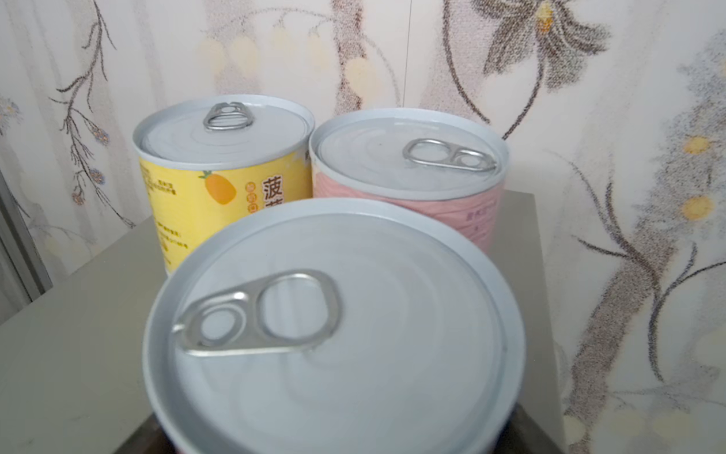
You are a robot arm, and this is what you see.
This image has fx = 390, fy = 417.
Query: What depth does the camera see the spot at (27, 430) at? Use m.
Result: 0.120 metres
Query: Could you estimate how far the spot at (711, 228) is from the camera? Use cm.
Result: 32.3 centimetres
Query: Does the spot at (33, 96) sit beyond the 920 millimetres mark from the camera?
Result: no
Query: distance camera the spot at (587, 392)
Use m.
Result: 0.431 metres
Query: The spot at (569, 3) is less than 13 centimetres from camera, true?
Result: no
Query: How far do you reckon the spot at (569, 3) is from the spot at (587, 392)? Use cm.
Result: 35.3 centimetres
